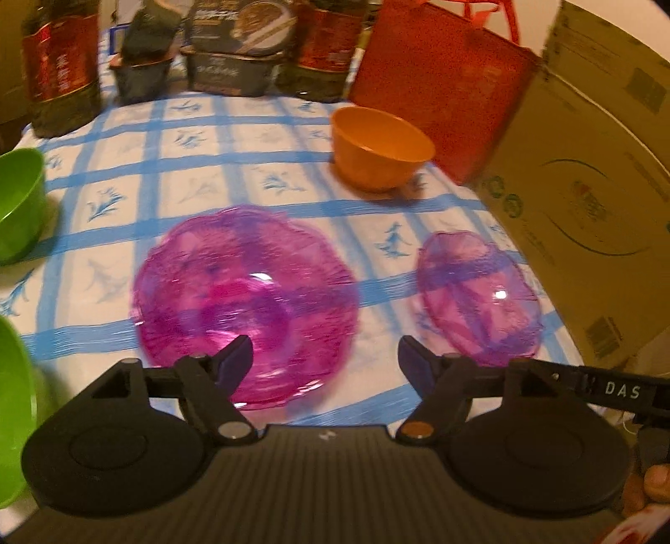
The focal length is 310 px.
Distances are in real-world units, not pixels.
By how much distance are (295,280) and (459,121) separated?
15.79 inches

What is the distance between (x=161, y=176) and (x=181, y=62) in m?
0.474

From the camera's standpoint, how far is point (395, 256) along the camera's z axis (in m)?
0.360

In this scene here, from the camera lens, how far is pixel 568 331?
1.191 ft

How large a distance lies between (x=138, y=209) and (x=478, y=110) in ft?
1.687

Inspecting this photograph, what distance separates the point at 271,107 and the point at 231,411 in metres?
0.562

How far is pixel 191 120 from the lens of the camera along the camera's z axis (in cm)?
43.9

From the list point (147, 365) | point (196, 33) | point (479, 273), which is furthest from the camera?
point (196, 33)

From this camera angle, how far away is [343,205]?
0.391m

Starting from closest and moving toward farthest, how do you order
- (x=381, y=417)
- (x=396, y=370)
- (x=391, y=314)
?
(x=381, y=417)
(x=396, y=370)
(x=391, y=314)

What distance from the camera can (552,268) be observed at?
0.387 meters

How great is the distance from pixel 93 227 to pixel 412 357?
1.128 feet

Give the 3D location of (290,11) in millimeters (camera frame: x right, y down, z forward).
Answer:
(-65, -458, 422)

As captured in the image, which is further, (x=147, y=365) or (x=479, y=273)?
(x=479, y=273)

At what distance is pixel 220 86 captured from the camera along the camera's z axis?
1.632 ft

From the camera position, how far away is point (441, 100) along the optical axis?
0.464m

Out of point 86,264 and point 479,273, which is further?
point 479,273

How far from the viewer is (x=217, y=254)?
0.279m

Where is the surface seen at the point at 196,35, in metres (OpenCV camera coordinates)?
(-0.240, -0.424, 0.423)

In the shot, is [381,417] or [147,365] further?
[381,417]

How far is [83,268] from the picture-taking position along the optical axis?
24.6 centimetres

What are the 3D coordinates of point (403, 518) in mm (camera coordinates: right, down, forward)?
(12, 40, 36)

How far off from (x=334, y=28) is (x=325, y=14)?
3.3 centimetres
